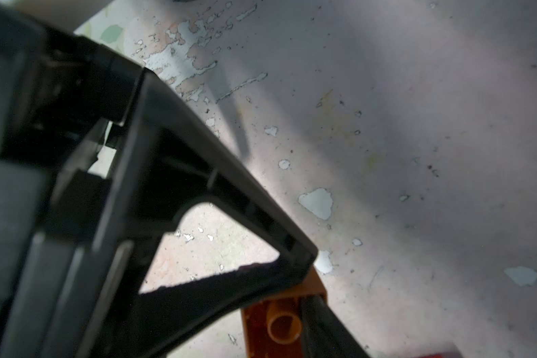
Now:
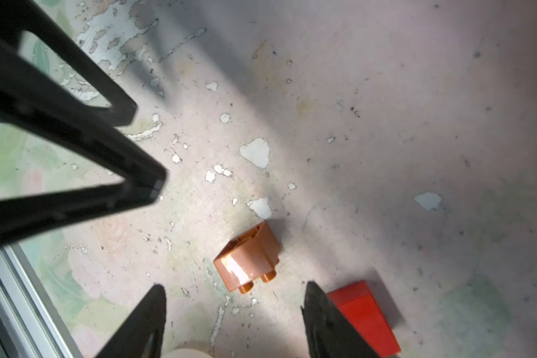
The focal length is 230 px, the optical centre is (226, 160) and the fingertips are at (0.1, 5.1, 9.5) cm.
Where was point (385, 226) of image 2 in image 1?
[468, 297]
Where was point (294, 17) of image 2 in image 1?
[365, 68]
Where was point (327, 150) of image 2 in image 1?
[399, 209]
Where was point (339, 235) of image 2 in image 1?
[411, 301]
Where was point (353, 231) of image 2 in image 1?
[428, 299]
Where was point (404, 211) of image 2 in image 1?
[492, 284]
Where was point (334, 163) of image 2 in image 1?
[408, 223]
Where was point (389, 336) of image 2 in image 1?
out of view
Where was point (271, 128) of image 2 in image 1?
[335, 179]
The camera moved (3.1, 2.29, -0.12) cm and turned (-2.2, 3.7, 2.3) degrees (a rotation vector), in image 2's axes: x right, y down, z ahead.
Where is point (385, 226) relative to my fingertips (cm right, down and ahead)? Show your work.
Match in image 1: (468, 297)
Lens distortion: small
Corrected for the turn = (468, 297) rotated by (2.2, -3.7, -2.3) degrees = (439, 269)
Shift in x = 439 - 385 = 54 px
Pixels from centre = 439 - 226 = 213 px
Depth = (focal length * move right - pixels from centre * move ahead) / shift = (230 * 3.1 - 213 * (-0.12)) / 54 = (713 - (-25.56)) / 54 = 738.56 / 54 = 13.7 cm
Right of the camera: about 9.5 cm
Down from the camera: about 3.6 cm
From the fingertips = (right, down, depth) - fingertips = (9.5, 3.6, 13.7) - (0.1, 5.1, 9.5) = (9.4, -1.5, 4.2) cm
Between the fingers? no
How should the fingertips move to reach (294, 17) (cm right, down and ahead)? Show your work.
Match in image 1: (365, 68)
Lens distortion: small
Corrected for the turn = (365, 68) rotated by (2.2, -3.7, -2.3) degrees = (344, 56)
Shift in x = 344 - 294 = 50 px
Pixels from centre = 344 - 226 = 118 px
Depth = (focal length * move right - pixels from centre * move ahead) / shift = (230 * 3.1 - 118 * (-0.12)) / 50 = (713 - (-14.16)) / 50 = 727.16 / 50 = 14.5 cm
Right of the camera: about 4.3 cm
Down from the camera: about -8.4 cm
From the fingertips = (right, down, depth) - fingertips = (4.3, -8.4, 14.5) - (0.1, 5.1, 9.5) = (4.2, -13.5, 5.0) cm
Between the fingers? no
